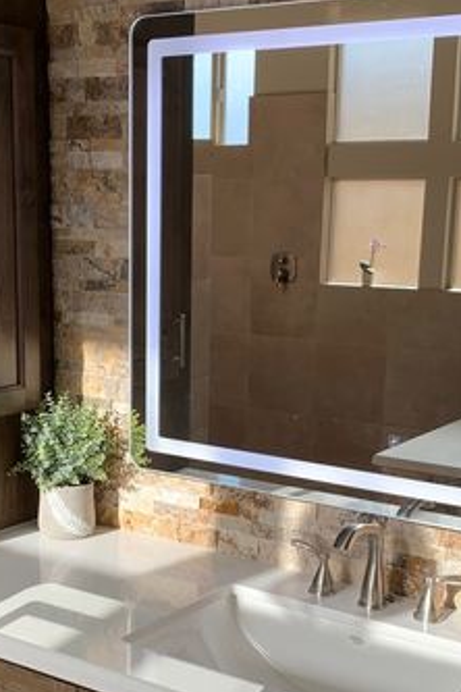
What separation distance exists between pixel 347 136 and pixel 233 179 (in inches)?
10.2

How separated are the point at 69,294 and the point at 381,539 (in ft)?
3.02

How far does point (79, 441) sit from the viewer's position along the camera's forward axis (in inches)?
95.6

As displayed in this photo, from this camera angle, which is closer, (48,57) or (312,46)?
(312,46)

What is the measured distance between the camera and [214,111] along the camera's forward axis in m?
2.21

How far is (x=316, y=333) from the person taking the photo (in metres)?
2.10

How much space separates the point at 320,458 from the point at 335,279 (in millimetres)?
337

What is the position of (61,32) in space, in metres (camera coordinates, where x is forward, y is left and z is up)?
(2.47, 0.36, 0.66)

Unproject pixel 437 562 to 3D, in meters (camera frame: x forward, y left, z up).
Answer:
(2.05, -0.37, -0.39)

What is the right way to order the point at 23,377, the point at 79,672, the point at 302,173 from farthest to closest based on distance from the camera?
the point at 23,377, the point at 302,173, the point at 79,672

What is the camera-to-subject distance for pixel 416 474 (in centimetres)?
203

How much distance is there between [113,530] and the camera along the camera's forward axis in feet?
8.18

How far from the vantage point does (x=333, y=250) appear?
207cm

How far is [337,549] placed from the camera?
2025mm

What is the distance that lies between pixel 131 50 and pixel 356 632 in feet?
3.98

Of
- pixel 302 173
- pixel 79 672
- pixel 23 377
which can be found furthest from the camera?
pixel 23 377

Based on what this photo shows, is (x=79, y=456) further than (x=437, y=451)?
Yes

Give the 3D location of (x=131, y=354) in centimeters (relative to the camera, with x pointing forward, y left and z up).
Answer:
(241, 21, -2)

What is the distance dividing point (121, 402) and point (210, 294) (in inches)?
14.6

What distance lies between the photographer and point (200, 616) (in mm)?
2025

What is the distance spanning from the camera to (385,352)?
2.02 metres

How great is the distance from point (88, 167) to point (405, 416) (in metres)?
0.91

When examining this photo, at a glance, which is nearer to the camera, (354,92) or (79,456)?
(354,92)
